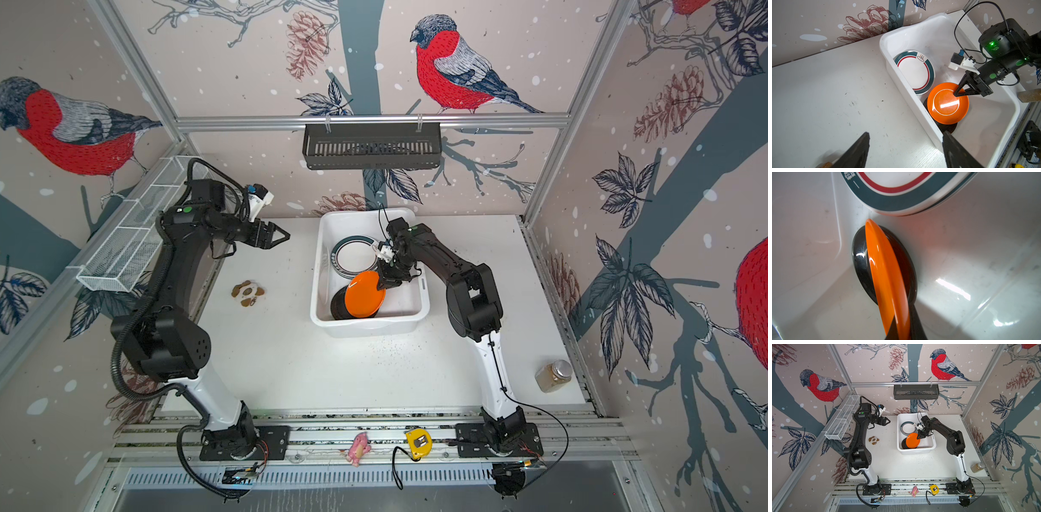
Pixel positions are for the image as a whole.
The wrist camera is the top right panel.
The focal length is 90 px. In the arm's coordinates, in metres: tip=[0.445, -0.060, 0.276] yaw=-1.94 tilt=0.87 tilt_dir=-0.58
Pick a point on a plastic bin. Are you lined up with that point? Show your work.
Plastic bin: pixel (924, 29)
Going straight down, the gripper lands at: (887, 127)
Offset right in the picture ≈ 0.111 m
Offset up in the picture ≈ 0.314 m
Picture right, in the arm's axes = (cos(yaw), sin(yaw)) = (cos(-1.94), sin(-1.94)) = (-0.361, -0.933)
Picture up, in the arm's axes = (-sin(yaw), cos(yaw)) = (0.933, -0.361)
Move = offset right * picture right + offset up * picture up = 0.111 * (-0.361, -0.933) + 0.314 * (0.933, -0.361) = (0.253, -0.217) m
Target = tip + move = (0.445, -0.060) + (0.253, -0.217) = (0.698, -0.277) m
Length of the move = sqrt(0.253^2 + (-0.217)^2) = 0.333 m
Lined up (within 0.02 m)? 0.333 >= 0.02, so no
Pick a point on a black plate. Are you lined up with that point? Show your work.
Black plate: pixel (946, 127)
Going straight down, the gripper lands at: (887, 127)
Offset right in the picture ≈ 0.228 m
Offset up in the picture ≈ -0.007 m
Picture right, in the arm's axes = (cos(yaw), sin(yaw)) = (cos(-1.94), sin(-1.94)) = (-0.361, -0.933)
Picture up, in the arm's axes = (-sin(yaw), cos(yaw)) = (0.933, -0.361)
Move = offset right * picture right + offset up * picture up = 0.228 * (-0.361, -0.933) + (-0.007) * (0.933, -0.361) = (-0.089, -0.210) m
Target = tip + move = (0.445, -0.060) + (-0.089, -0.210) = (0.356, -0.270) m
Length of the move = sqrt((-0.089)^2 + (-0.210)^2) = 0.228 m
Lined up (within 0.02 m)? 0.228 >= 0.02, so no
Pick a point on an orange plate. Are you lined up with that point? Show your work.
Orange plate: pixel (948, 104)
Going straight down, the gripper lands at: (887, 127)
Offset right in the picture ≈ 0.225 m
Offset up in the picture ≈ 0.071 m
Picture right, in the arm's axes = (cos(yaw), sin(yaw)) = (cos(-1.94), sin(-1.94)) = (-0.361, -0.933)
Picture up, in the arm's axes = (-sin(yaw), cos(yaw)) = (0.933, -0.361)
Move = offset right * picture right + offset up * picture up = 0.225 * (-0.361, -0.933) + 0.071 * (0.933, -0.361) = (-0.015, -0.236) m
Target = tip + move = (0.445, -0.060) + (-0.015, -0.236) = (0.430, -0.296) m
Length of the move = sqrt((-0.015)^2 + (-0.236)^2) = 0.236 m
Lined up (within 0.02 m)? 0.236 >= 0.02, so no
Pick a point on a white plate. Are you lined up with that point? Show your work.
White plate: pixel (916, 72)
Going straight down, the gripper lands at: (887, 127)
Offset right in the picture ≈ 0.106 m
Offset up in the picture ≈ 0.193 m
Picture right, in the arm's axes = (cos(yaw), sin(yaw)) = (cos(-1.94), sin(-1.94)) = (-0.361, -0.933)
Picture up, in the arm's axes = (-sin(yaw), cos(yaw)) = (0.933, -0.361)
Move = offset right * picture right + offset up * picture up = 0.106 * (-0.361, -0.933) + 0.193 * (0.933, -0.361) = (0.142, -0.169) m
Target = tip + move = (0.445, -0.060) + (0.142, -0.169) = (0.587, -0.229) m
Length of the move = sqrt(0.142^2 + (-0.169)^2) = 0.221 m
Lined up (within 0.02 m)? 0.221 >= 0.02, so no
